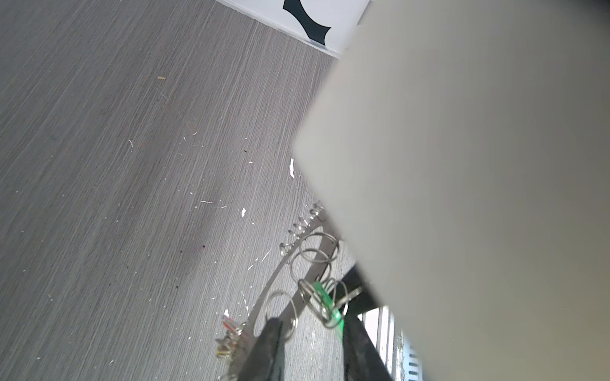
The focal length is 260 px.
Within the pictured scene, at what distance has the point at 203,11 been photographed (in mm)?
510

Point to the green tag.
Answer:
(324,296)

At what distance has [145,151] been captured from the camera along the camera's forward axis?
399 mm

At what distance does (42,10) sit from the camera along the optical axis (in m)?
0.417

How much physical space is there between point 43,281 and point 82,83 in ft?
0.872

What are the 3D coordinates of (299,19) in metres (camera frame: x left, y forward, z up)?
(0.012, 0.595, 0.371)

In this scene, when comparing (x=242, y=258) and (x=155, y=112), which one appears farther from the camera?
(x=155, y=112)

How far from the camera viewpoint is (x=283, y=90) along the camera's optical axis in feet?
1.675

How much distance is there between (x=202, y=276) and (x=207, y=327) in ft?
0.204

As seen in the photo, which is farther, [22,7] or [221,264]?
[22,7]

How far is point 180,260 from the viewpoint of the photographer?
37.0 cm

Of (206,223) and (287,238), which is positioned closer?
(206,223)

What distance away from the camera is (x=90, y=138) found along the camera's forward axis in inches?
15.02

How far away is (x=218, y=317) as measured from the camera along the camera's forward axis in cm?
36.3

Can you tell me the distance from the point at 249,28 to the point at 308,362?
57.9 centimetres

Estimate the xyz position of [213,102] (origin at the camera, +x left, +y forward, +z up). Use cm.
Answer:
(16.0, 45.7, 14.5)

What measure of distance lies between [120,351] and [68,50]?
1.377ft

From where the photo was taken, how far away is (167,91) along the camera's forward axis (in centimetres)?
43.8
